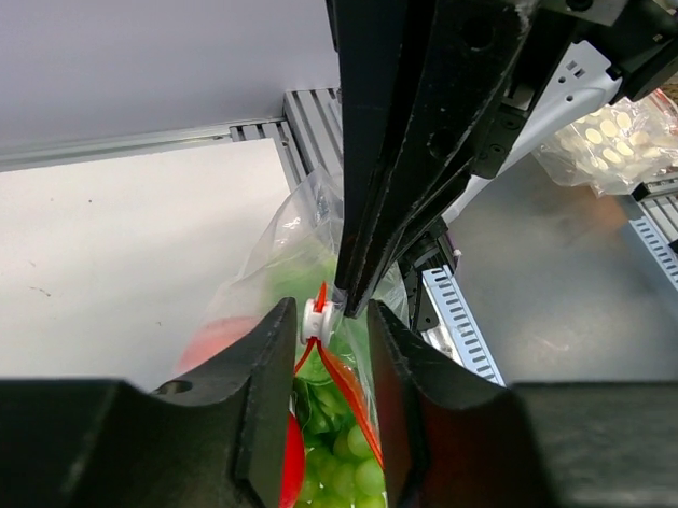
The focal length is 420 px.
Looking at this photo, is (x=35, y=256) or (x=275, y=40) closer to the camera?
(x=35, y=256)

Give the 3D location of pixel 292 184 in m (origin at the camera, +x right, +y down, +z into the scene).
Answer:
(-0.065, -0.098, 0.596)

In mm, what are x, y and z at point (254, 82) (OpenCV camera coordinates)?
(-123, -253, 617)

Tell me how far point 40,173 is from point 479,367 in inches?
23.08

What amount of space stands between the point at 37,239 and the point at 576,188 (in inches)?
30.09

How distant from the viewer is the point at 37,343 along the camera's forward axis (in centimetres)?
42.4

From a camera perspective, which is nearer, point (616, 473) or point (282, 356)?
point (616, 473)

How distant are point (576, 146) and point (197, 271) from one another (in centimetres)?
56.8

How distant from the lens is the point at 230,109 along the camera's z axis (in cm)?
64.0

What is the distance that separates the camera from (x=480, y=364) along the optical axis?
19.74 inches

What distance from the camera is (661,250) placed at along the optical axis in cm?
64.6

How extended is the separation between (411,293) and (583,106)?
10.38 inches

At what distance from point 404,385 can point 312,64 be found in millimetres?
631

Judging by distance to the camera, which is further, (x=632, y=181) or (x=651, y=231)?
(x=651, y=231)

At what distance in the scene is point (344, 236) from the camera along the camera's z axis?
158 millimetres

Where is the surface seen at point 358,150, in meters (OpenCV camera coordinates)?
(0.006, -0.034, 0.137)

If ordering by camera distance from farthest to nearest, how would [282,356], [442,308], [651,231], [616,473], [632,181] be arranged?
[651,231] > [632,181] > [442,308] > [282,356] > [616,473]

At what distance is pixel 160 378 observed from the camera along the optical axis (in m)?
0.43

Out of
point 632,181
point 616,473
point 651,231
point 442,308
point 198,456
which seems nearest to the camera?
point 616,473

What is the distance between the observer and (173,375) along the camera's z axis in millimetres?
427

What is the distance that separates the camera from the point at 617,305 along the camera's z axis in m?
0.58

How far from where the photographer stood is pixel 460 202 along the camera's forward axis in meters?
0.41

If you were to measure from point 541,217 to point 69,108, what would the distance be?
2.232 ft
